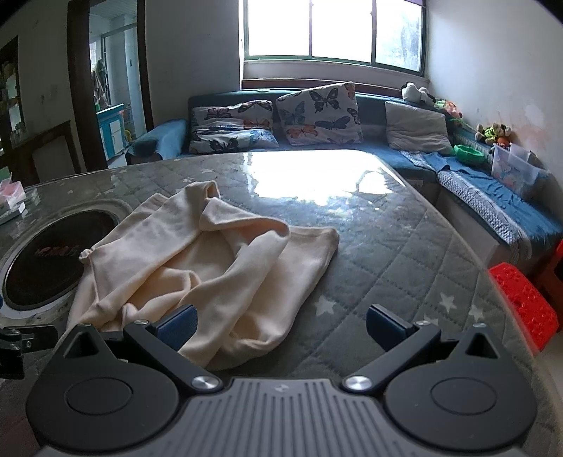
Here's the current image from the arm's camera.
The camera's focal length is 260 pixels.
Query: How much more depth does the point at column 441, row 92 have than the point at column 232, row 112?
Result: About 0.3 m.
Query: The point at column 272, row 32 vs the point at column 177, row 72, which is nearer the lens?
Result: The point at column 177, row 72.
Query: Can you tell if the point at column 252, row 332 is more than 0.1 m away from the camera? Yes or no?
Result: Yes.
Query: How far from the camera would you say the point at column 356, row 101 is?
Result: About 1.8 m.
